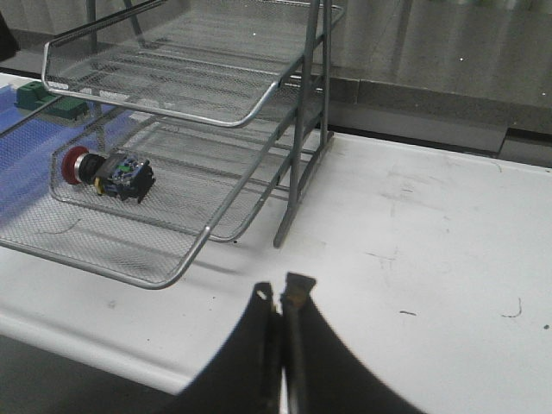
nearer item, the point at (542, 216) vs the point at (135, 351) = the point at (135, 351)
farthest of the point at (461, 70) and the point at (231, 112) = the point at (461, 70)
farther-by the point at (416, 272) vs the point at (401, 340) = 2.7 inches
